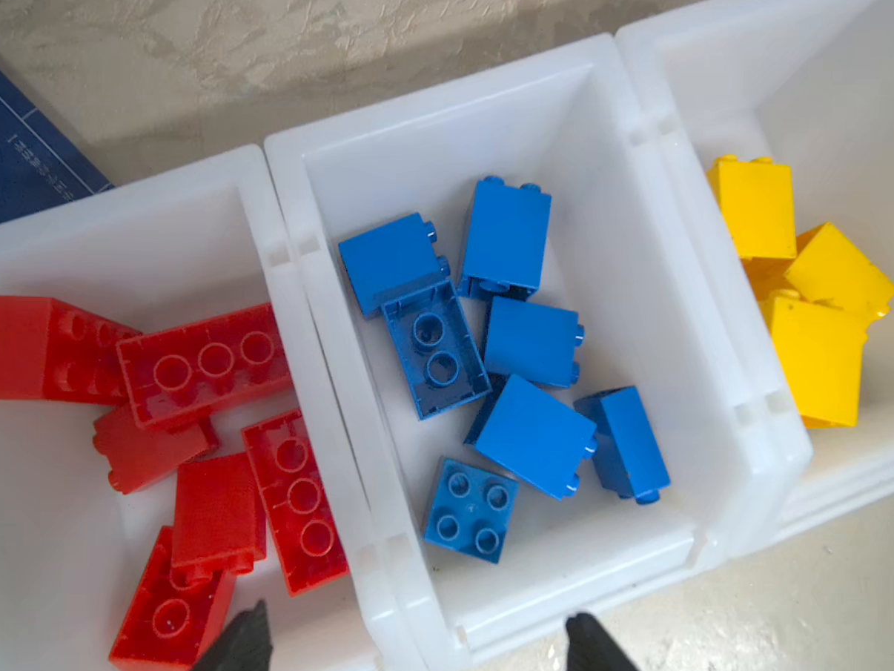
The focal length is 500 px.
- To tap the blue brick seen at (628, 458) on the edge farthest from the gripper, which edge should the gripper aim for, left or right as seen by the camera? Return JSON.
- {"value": "right"}
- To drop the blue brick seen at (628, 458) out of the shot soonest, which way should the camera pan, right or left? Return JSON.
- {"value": "left"}
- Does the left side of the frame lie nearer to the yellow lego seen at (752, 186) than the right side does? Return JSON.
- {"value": "no"}
